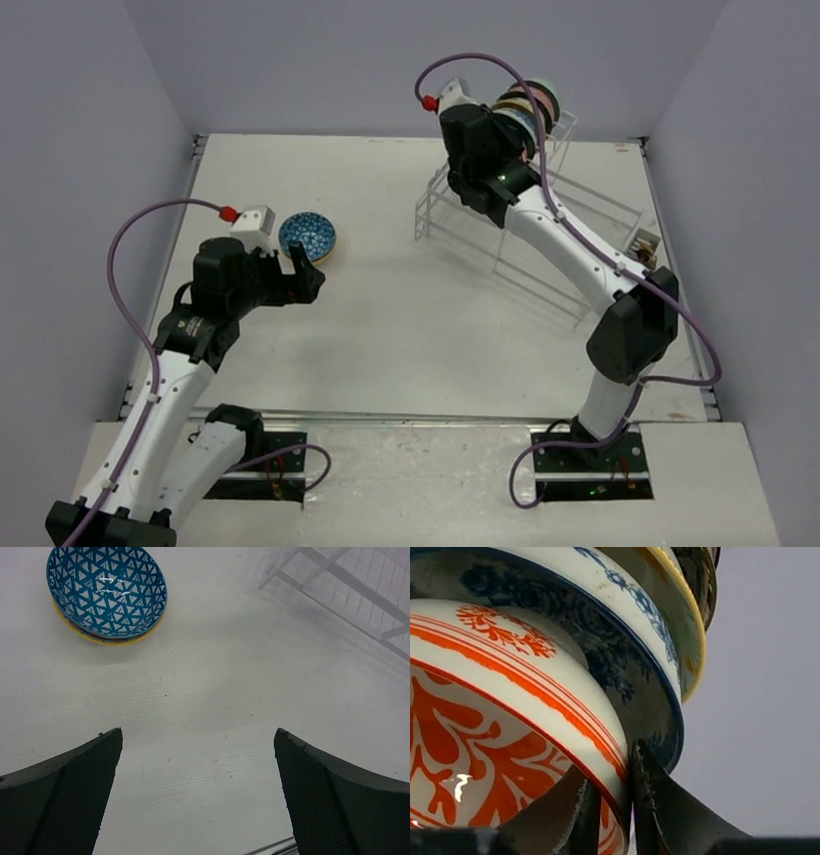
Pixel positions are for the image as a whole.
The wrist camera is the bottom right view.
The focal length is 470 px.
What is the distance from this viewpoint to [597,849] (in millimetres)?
128

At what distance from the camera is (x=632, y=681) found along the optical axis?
0.146 m

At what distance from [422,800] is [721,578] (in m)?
0.568

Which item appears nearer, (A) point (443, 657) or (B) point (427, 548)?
(A) point (443, 657)

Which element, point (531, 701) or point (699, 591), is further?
point (699, 591)

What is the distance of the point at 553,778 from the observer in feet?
0.597

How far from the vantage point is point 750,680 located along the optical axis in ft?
1.982

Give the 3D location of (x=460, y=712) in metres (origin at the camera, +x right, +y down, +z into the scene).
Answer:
(-0.060, 0.005, 0.182)

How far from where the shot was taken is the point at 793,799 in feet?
1.791

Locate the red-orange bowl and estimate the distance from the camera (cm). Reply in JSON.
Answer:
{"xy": [445, 716], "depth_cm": 18.2}

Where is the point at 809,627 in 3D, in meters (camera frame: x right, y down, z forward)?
(0.240, -0.091, 0.568)

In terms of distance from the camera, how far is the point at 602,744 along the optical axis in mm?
119

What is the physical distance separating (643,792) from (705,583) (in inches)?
4.43

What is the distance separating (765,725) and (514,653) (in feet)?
1.692

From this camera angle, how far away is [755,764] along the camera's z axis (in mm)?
581

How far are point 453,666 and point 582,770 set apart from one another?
0.126 feet

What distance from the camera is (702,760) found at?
2.049ft

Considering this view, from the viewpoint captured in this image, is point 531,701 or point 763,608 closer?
point 531,701
